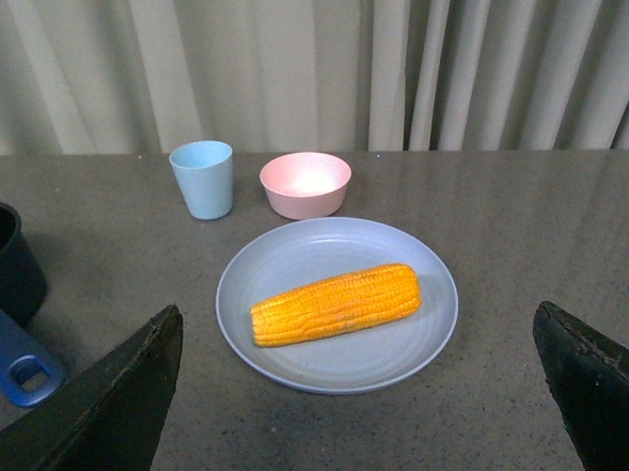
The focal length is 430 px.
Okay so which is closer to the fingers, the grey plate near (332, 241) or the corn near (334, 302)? Of the corn near (334, 302) and the grey plate near (332, 241), the fingertips are closer to the corn.
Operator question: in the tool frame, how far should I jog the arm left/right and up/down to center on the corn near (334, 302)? Aligning the claw with the corn near (334, 302) in the gripper frame takes 0.2 cm right and 17.3 cm down.
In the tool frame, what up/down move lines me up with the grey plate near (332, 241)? For the arm to point straight at the grey plate near (332, 241), its up/down shift in the gripper's frame is 19.8 cm down.
